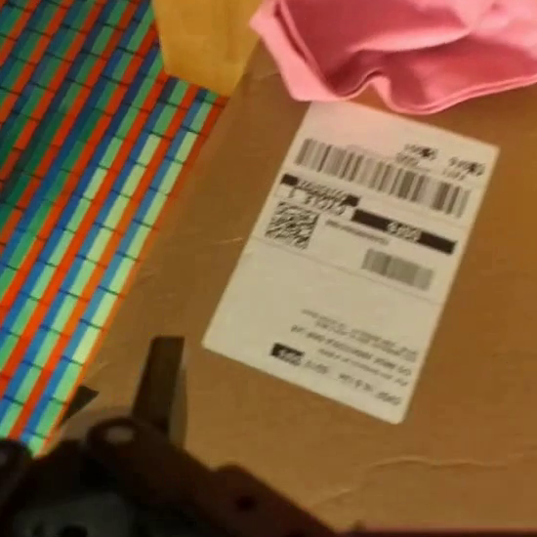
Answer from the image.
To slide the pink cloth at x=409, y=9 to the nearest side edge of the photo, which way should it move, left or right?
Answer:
Right
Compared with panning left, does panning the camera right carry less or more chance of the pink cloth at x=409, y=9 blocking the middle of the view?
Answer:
More
